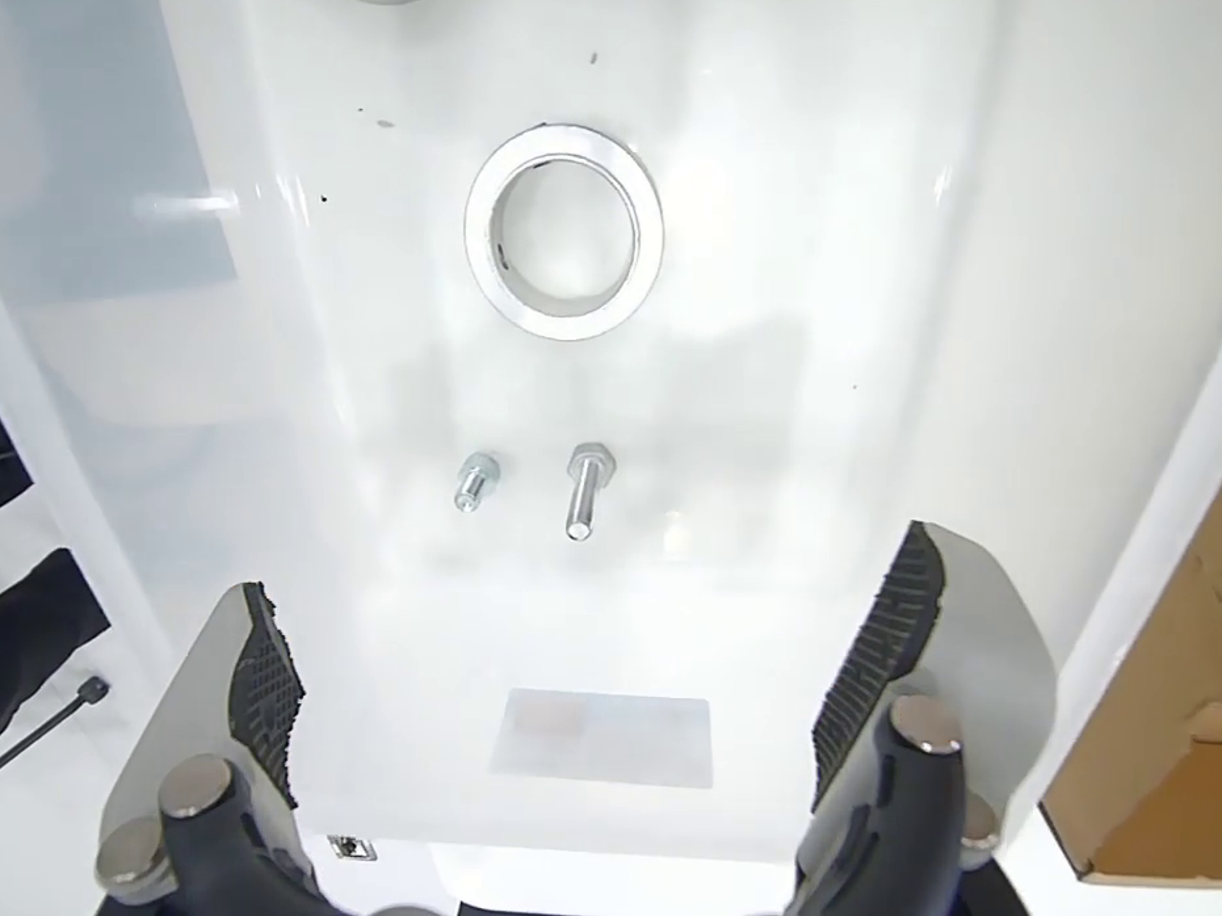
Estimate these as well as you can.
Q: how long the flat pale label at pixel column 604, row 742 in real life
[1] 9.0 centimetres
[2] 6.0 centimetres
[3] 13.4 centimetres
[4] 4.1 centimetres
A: 2
